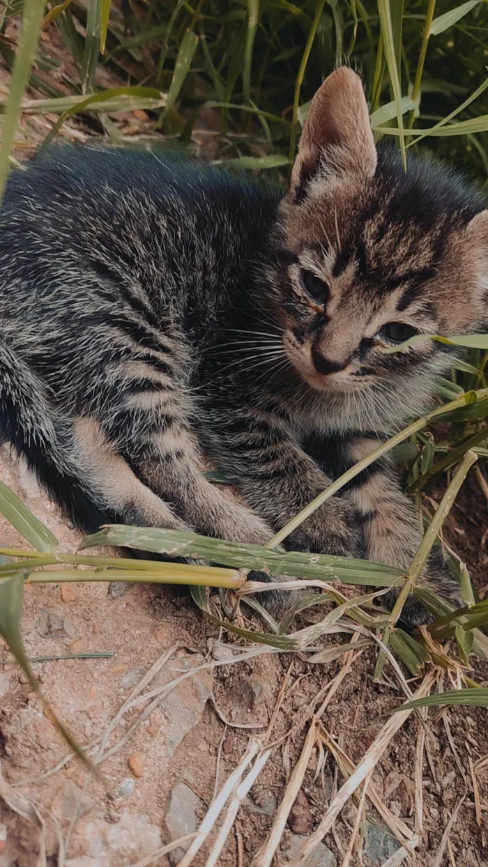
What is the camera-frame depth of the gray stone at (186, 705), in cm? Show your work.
Edge pixels: (171, 660), (171, 756)
Physical size parallel to the image plane ≈ 2.2 cm
Apparent size = 756 - 660 = 96 px
Focal length ≈ 1020 px
Depth = focal length × physical size / apparent size = 1020 × 2.2 / 96 = 23.4 cm
